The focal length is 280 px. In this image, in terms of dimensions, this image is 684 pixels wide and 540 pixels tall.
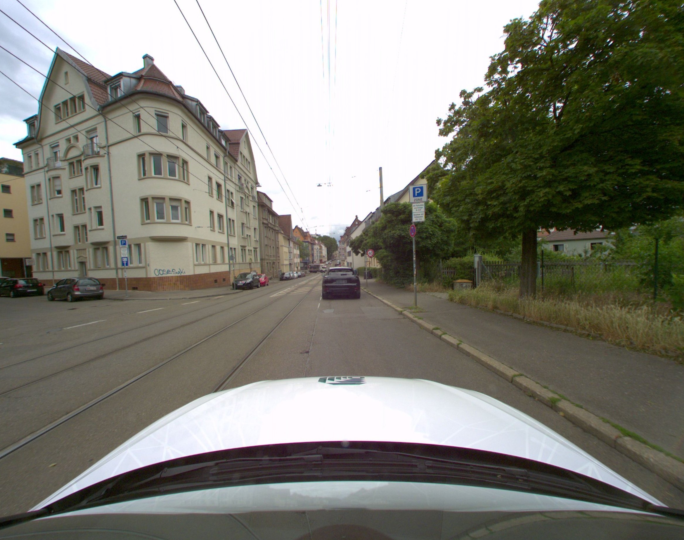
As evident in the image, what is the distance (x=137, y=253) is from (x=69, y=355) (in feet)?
64.6

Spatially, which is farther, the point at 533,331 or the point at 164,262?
the point at 164,262

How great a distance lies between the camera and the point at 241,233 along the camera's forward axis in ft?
117

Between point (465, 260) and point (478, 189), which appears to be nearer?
point (478, 189)

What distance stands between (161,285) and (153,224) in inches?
181

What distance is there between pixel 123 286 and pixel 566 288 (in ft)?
91.0

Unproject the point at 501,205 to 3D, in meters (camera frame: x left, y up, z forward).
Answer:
(-3.25, 1.31, 5.84)

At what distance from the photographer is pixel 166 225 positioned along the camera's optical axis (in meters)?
21.2

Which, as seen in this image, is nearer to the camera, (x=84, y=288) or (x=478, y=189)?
(x=478, y=189)

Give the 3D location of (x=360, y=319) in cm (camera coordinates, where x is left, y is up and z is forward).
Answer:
(-56, -146, 838)

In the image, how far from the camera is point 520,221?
573 centimetres

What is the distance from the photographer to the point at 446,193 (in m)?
7.63

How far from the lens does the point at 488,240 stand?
8.21 meters

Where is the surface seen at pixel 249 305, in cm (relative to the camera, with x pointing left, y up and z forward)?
(428, -161, 1303)

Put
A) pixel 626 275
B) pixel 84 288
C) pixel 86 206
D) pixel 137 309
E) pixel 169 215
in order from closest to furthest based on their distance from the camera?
pixel 626 275
pixel 137 309
pixel 84 288
pixel 169 215
pixel 86 206

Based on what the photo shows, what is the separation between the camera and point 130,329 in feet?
26.7

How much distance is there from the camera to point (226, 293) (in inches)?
811

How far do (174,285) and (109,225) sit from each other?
7405 mm

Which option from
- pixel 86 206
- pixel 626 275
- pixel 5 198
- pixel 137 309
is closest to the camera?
pixel 626 275

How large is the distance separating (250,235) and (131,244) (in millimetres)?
19561

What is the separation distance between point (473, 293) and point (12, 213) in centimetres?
4938

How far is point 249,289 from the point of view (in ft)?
84.9

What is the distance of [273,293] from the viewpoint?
1985cm
